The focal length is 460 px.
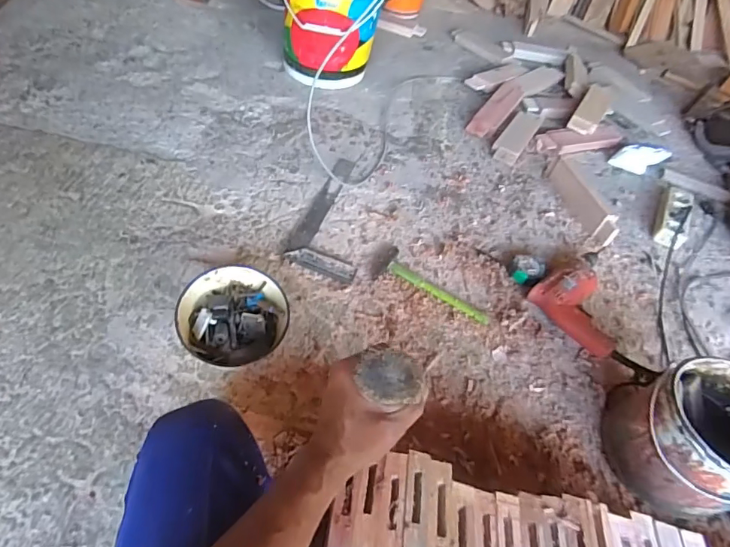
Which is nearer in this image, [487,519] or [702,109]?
[487,519]

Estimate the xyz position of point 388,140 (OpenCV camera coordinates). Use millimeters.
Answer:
(58, -367, 1227)

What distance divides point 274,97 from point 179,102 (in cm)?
27.2

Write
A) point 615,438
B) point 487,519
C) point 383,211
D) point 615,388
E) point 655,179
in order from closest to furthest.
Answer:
point 487,519, point 615,438, point 615,388, point 383,211, point 655,179

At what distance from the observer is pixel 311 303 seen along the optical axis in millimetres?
881

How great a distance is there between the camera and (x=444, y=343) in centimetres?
89.3

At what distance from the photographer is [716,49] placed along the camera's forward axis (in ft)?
6.118

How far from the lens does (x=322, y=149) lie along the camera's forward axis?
45.39 inches

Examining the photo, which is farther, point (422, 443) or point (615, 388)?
point (615, 388)

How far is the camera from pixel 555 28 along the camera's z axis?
1801mm

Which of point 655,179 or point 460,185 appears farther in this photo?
point 655,179

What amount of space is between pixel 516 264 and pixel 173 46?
123.2 centimetres

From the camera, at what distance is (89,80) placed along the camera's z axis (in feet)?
3.854

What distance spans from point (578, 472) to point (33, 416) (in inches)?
33.73

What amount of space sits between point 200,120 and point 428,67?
804 mm

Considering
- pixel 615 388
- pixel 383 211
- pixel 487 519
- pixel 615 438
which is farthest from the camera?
pixel 383 211

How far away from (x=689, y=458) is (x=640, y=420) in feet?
0.262

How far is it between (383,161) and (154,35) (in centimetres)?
93.3

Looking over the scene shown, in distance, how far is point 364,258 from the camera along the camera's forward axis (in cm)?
97.0

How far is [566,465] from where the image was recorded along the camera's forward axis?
81.0 cm

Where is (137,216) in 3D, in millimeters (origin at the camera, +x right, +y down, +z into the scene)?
(-492, -125, 919)

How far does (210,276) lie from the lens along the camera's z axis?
781mm

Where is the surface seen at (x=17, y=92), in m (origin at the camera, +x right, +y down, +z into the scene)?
(-0.951, -0.494, 1.098)
